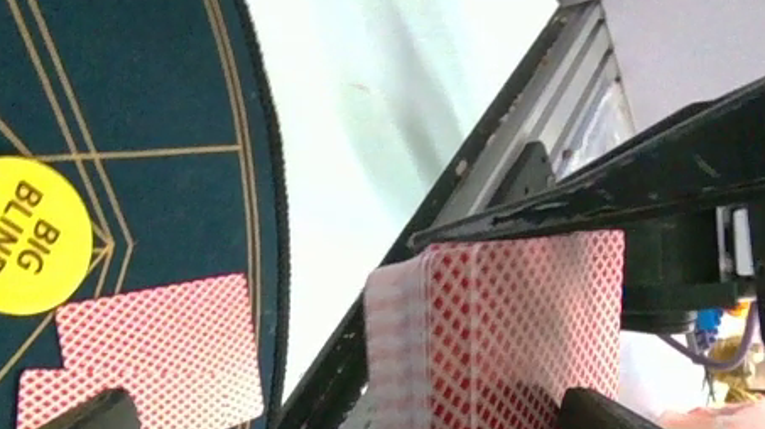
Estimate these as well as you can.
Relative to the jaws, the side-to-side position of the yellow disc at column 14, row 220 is 106 millimeters left.
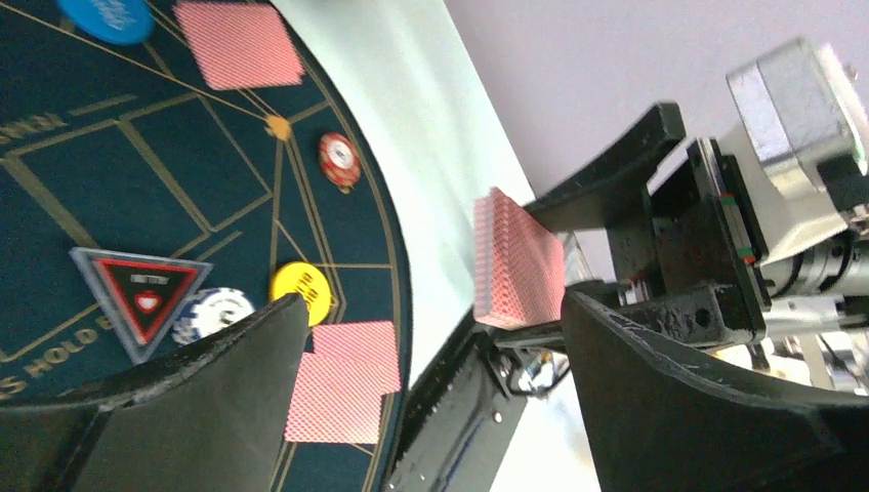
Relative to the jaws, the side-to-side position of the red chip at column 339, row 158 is 86 millimeters left.
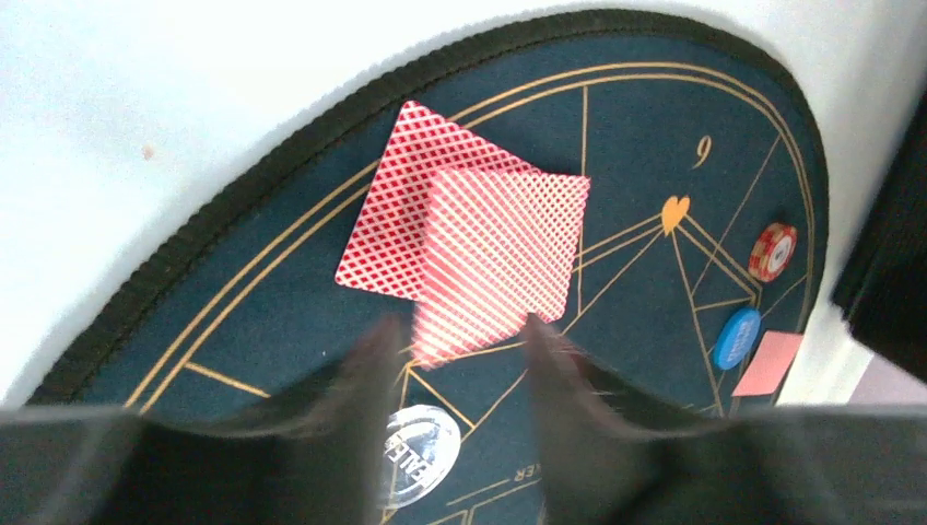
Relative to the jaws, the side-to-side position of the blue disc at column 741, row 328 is 204 millimeters right.
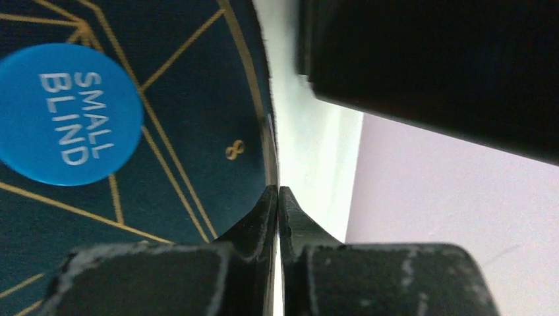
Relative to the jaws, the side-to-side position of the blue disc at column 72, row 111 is 71 millimeters left.
